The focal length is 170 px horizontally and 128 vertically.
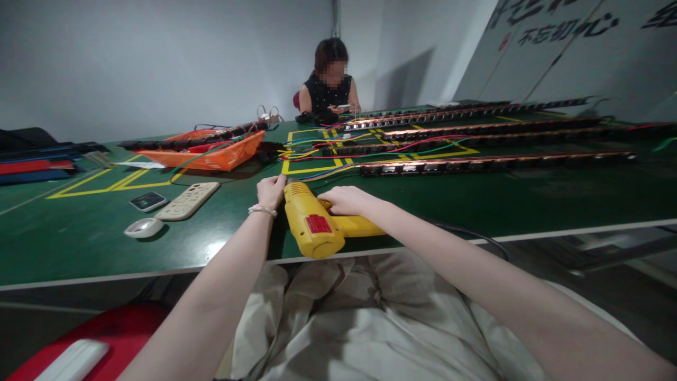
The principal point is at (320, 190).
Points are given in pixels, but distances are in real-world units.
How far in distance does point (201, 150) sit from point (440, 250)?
0.728 metres

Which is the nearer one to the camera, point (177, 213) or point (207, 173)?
point (177, 213)

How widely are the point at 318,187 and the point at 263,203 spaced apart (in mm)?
155

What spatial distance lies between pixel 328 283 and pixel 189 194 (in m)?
0.456

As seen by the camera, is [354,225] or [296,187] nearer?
[354,225]

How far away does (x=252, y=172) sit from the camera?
56.0 centimetres

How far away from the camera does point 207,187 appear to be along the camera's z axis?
0.481 meters

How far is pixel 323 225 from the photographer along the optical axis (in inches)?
9.33

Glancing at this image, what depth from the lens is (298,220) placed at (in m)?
0.264

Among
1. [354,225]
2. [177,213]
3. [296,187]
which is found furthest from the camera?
[177,213]

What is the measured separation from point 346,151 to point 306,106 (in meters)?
0.905

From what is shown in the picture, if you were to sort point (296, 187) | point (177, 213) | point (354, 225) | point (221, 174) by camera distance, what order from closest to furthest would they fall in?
point (354, 225)
point (296, 187)
point (177, 213)
point (221, 174)

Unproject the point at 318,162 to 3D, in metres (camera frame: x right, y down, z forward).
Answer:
(-0.006, -0.128, 0.578)

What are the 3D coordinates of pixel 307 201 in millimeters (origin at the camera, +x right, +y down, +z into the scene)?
(-24, 25, 307)

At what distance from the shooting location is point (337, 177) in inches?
18.75

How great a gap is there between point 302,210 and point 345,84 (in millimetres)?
1344

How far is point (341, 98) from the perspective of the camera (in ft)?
3.857

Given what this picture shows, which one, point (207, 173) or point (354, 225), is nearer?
point (354, 225)

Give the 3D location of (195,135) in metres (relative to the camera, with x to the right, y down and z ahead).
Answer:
(-0.566, -0.335, 0.770)

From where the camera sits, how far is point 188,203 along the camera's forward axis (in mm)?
422

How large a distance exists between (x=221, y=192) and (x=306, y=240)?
0.355 meters

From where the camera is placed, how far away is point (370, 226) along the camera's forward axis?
0.271 m

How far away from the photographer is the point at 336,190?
1.014ft
